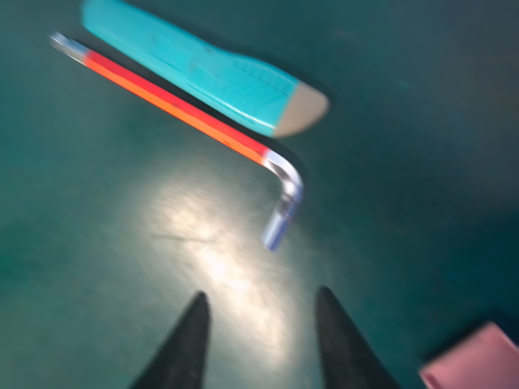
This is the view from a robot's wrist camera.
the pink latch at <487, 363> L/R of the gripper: right
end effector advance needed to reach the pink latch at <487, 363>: 1 cm
